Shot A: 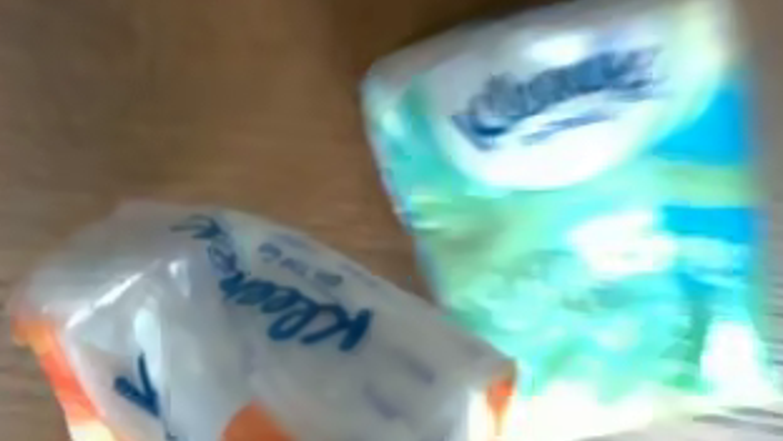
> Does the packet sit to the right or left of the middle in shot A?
right
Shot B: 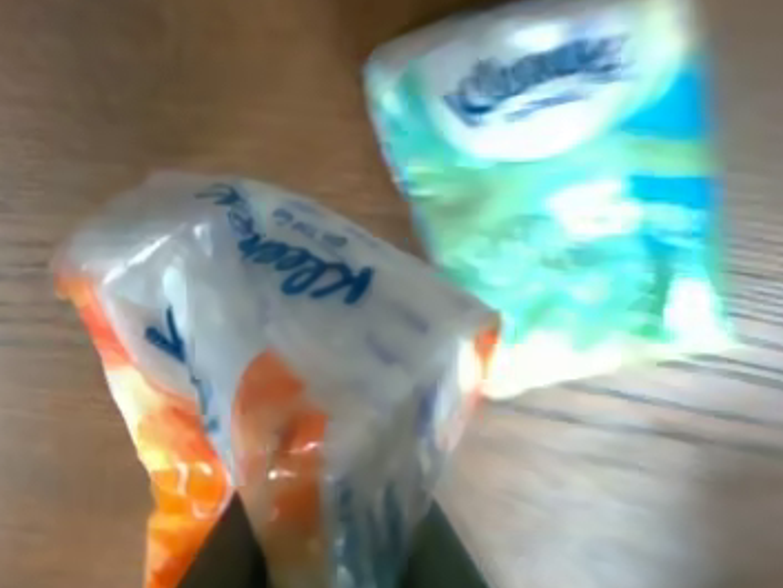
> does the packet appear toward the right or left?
right
